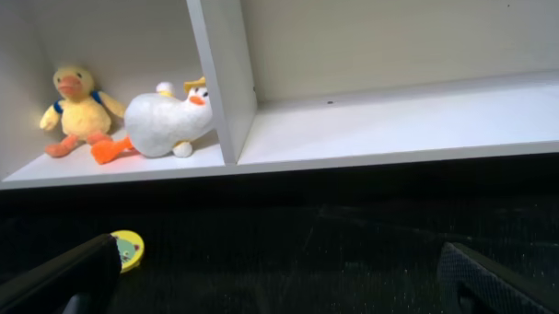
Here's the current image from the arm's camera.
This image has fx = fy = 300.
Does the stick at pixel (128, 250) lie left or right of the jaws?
Left
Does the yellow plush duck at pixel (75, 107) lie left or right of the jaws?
Left
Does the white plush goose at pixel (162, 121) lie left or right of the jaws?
Left
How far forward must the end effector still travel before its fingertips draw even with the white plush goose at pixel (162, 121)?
~243 mm
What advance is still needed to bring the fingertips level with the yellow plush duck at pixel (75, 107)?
~325 mm
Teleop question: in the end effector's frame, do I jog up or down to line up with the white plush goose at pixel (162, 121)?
Down
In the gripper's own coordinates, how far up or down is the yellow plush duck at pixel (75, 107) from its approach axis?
Down 73 mm
